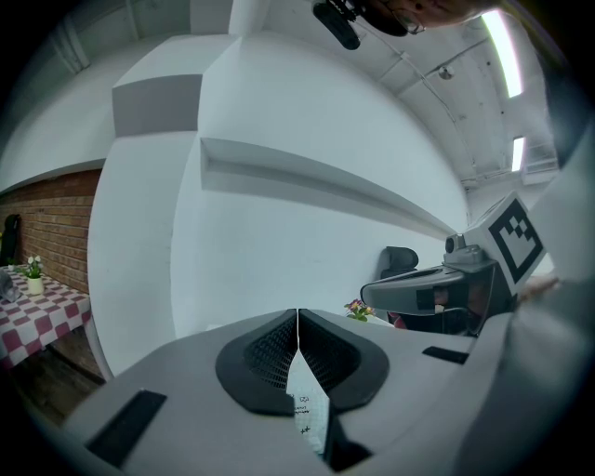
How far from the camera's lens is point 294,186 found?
674 mm

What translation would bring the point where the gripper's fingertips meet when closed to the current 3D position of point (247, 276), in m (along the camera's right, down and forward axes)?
(-0.223, 0.109, 0.469)

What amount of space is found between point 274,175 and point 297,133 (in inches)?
8.56

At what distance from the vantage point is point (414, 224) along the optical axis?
3.576 ft

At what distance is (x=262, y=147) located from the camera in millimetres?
474

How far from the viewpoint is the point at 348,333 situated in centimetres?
6.1

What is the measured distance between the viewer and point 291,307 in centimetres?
64.0

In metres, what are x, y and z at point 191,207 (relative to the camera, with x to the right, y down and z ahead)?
(-0.398, -0.118, 0.447)

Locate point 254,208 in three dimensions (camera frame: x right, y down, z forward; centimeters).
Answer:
(-19.2, -13.6, 60.2)

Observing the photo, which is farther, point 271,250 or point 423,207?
point 423,207

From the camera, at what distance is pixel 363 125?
2.249ft

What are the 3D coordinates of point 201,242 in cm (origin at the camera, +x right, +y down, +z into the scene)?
(-39.8, 1.2, 51.6)

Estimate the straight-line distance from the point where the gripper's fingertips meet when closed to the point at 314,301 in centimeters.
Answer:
64.2

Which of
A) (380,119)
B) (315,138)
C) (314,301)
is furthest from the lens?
(380,119)

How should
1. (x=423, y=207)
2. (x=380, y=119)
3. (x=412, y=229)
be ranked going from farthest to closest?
(x=412, y=229) → (x=423, y=207) → (x=380, y=119)

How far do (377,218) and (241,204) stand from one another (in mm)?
857

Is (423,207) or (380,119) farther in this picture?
(423,207)

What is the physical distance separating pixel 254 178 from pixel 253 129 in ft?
0.695

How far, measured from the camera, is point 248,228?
0.590m

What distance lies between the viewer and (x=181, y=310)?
371 mm

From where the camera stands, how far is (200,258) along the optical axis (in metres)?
0.511

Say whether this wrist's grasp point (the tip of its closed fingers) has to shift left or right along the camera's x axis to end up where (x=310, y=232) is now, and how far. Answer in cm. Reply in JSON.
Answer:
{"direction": "right", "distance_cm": 5.5}

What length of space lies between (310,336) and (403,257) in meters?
1.061

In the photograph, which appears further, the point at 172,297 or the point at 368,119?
the point at 368,119

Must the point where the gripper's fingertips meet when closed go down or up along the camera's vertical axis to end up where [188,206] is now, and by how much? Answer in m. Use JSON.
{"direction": "up", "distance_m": 0.169}

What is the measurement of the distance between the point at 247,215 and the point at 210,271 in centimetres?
29.0

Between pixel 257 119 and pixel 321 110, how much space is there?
36.0 centimetres
